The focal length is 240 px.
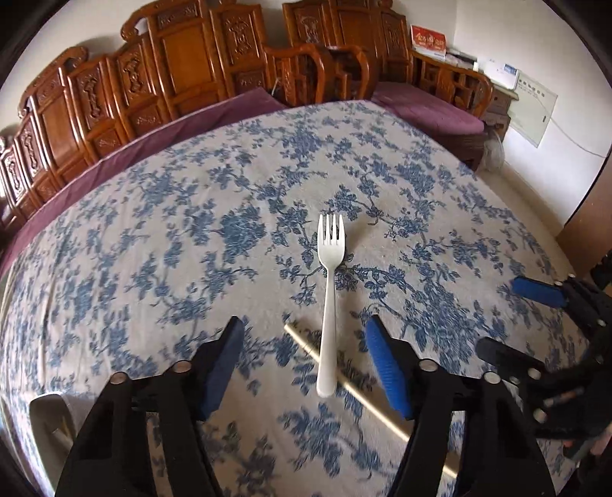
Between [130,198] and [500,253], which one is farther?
[130,198]

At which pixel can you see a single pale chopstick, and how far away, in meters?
(370, 406), 0.138 meters

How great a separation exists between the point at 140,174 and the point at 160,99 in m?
0.719

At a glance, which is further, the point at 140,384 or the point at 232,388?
the point at 232,388

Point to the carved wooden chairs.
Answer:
(180, 73)

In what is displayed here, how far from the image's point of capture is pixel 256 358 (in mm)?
165

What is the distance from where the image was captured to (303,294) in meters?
0.193

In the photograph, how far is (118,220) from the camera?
263mm

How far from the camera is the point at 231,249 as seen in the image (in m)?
0.223

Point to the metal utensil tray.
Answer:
(46,417)

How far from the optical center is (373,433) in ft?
0.423

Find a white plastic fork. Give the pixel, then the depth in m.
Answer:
(328,306), 0.180 m

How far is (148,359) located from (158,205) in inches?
8.10

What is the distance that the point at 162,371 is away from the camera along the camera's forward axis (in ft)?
0.511

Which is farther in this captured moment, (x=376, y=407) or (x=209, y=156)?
(x=209, y=156)

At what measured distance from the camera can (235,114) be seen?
677 mm

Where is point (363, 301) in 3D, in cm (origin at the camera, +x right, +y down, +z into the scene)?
(4.8, 3.4, 18.7)

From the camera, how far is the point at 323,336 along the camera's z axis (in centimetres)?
16.6

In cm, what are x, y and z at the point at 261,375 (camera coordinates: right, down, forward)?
(-3.3, 8.5, 15.8)

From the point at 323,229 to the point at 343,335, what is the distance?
0.100 meters

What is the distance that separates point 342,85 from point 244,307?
734mm

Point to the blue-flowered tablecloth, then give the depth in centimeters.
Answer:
(161,237), 23.7 centimeters
